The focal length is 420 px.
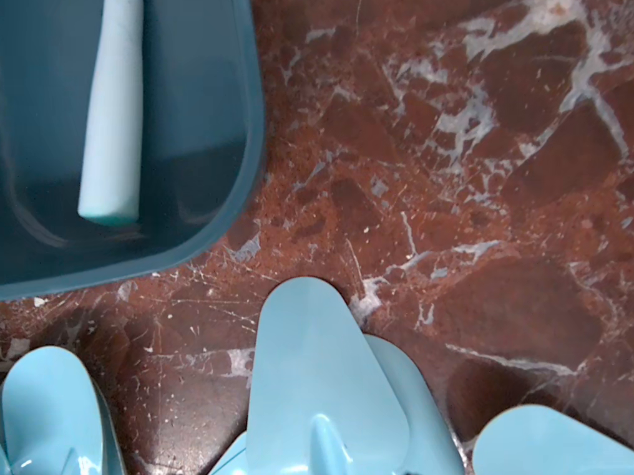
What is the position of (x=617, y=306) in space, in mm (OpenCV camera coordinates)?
(137, 30, 200)

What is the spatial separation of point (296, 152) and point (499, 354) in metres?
0.134

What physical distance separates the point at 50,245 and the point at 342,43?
17.5 cm

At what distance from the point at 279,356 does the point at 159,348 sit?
0.073m

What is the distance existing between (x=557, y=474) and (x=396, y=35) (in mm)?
204

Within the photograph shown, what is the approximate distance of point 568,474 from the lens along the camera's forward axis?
0.198 metres

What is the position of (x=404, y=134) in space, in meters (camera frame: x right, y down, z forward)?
(0.041, -0.046, 0.205)

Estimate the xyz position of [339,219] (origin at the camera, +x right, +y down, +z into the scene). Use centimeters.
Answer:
(1.0, -0.8, 20.9)

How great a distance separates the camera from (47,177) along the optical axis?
21.6 centimetres

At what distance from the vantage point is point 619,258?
0.199 meters

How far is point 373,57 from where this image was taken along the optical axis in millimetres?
204

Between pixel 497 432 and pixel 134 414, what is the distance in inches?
7.21

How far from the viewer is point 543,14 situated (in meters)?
0.198

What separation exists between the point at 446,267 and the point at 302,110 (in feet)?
0.328

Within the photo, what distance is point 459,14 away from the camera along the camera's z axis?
0.200 meters

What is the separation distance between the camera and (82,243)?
21.3 cm

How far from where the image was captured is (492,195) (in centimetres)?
20.3

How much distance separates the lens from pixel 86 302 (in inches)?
8.76
